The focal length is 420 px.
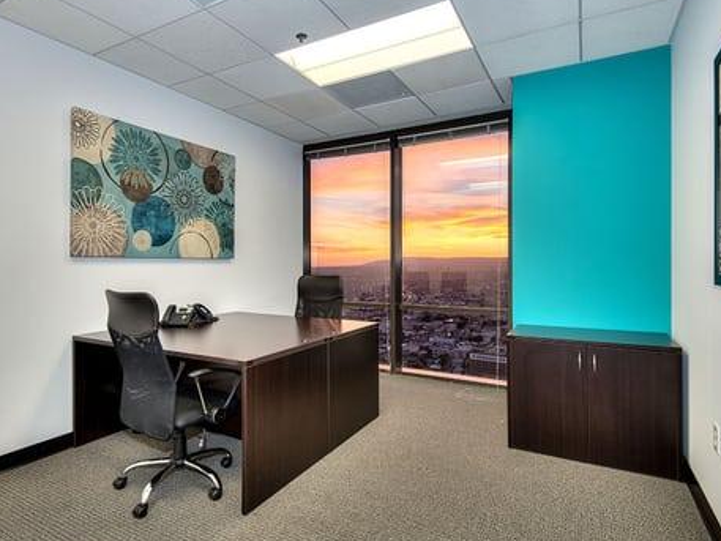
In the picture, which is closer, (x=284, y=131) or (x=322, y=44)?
(x=322, y=44)

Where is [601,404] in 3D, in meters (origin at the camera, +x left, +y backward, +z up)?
(-1.50, -2.76, -0.84)

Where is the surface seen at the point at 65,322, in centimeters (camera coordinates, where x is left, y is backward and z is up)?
(204, -278, -36)

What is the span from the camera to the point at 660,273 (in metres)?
3.06

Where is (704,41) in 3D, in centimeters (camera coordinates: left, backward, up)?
(-171, -222, 115)

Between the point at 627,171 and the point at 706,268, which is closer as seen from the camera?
the point at 706,268

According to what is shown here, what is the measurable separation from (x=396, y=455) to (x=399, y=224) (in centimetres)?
272

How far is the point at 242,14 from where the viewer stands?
2520mm

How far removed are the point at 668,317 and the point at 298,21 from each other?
3162 millimetres

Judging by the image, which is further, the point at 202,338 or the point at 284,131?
the point at 284,131

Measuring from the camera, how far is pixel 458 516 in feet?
7.09

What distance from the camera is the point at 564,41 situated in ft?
9.64

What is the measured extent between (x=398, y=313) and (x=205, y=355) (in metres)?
3.04

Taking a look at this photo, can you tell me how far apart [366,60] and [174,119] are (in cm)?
172

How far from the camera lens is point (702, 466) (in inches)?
89.1

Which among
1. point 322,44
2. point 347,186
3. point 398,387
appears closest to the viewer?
point 322,44

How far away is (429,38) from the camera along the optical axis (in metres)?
3.05

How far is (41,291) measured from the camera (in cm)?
263

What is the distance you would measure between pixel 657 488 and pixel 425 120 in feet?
11.9

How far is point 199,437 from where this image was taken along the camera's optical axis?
3.11m

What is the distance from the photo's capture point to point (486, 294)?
453 cm

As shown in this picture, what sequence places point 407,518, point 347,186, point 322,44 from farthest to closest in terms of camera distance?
point 347,186 → point 322,44 → point 407,518

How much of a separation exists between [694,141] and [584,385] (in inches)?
60.8
